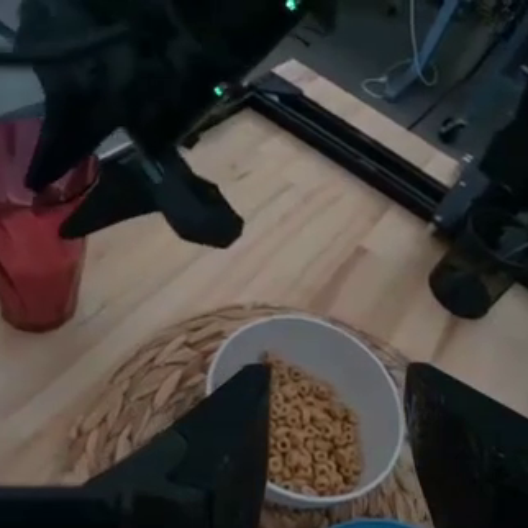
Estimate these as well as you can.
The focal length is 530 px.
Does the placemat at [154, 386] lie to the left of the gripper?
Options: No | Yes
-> Yes
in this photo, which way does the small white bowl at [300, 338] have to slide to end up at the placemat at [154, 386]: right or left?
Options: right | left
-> left
